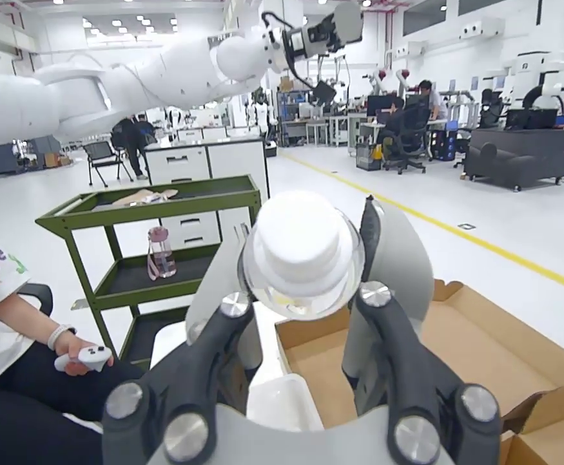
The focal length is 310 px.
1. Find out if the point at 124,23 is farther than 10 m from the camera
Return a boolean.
False
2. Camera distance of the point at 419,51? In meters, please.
6.13
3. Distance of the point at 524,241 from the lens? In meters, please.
2.03
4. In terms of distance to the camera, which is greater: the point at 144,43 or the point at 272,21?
point at 144,43
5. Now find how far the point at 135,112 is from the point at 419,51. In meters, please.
7.38
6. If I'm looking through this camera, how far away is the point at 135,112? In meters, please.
0.57
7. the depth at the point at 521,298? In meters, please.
1.50
